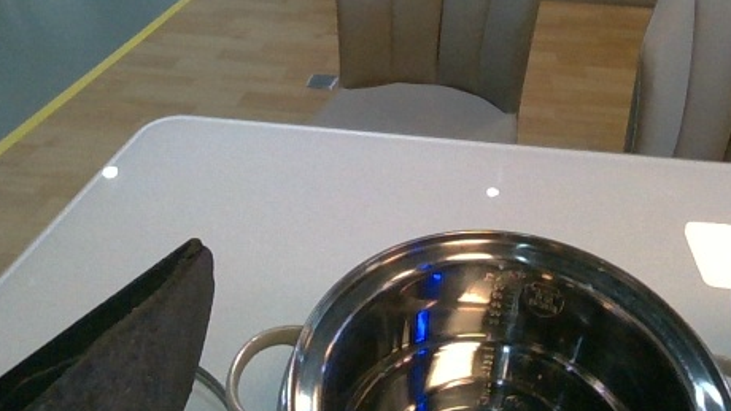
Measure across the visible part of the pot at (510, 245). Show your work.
True size: about 27.4 cm
Edge pixels: (231, 368), (717, 368)
Size in pixels = 717 - 231 = 486 px
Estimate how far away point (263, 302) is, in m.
0.58
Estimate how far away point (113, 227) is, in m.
0.66
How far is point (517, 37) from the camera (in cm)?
139.5
